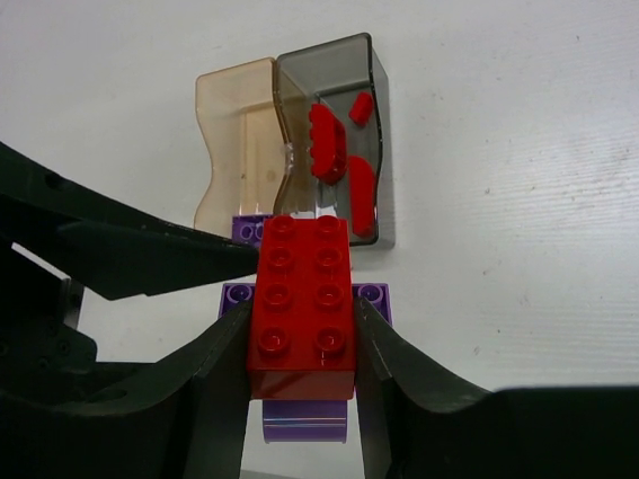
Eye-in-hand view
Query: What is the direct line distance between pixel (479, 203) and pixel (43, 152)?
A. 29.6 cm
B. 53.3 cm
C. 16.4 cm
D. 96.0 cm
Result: B.
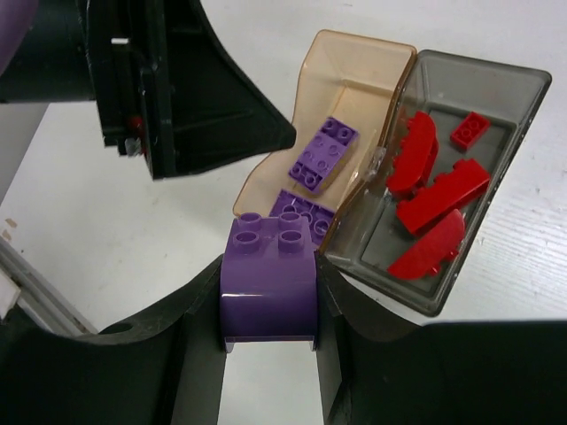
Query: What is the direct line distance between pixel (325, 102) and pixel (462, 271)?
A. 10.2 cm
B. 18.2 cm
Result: B.
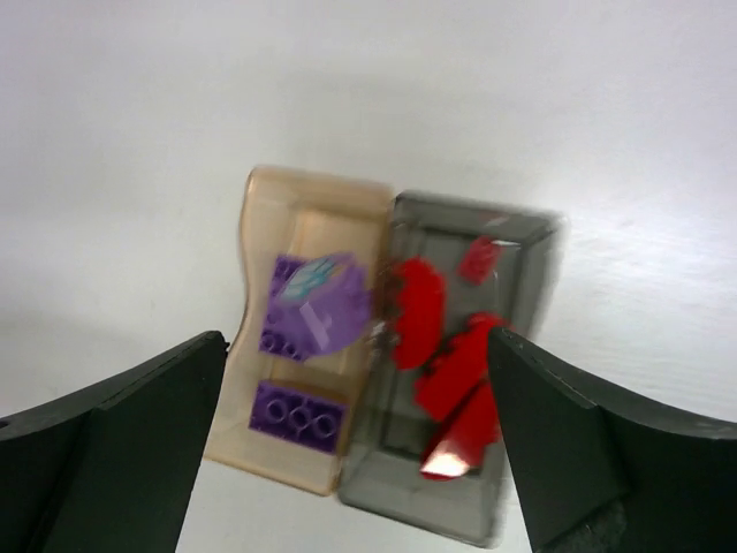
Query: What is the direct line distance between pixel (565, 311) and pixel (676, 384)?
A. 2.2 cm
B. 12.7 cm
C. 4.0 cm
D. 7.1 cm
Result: D.
